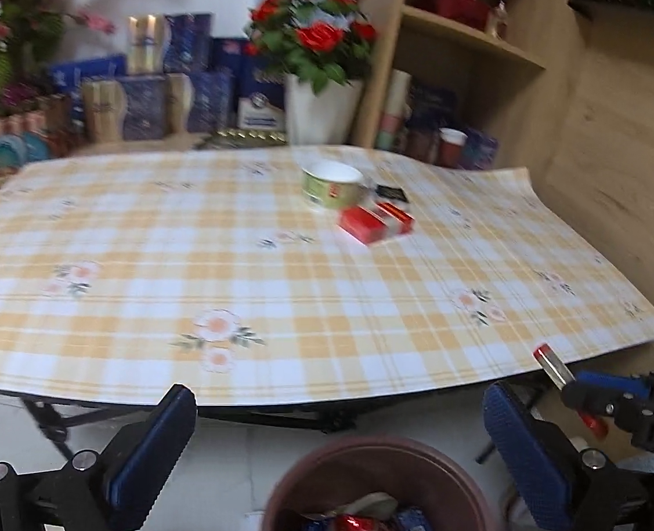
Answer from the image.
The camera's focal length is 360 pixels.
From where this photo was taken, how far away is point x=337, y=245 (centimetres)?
approx. 43.6 centimetres
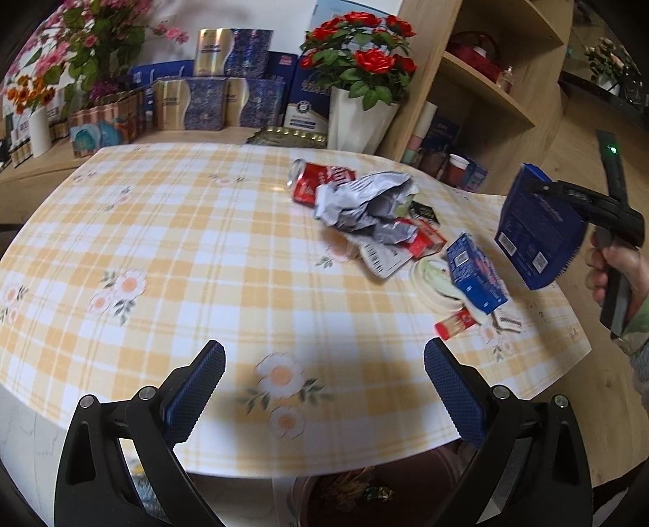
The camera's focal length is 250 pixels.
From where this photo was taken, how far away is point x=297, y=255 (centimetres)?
approx. 28.3 centimetres
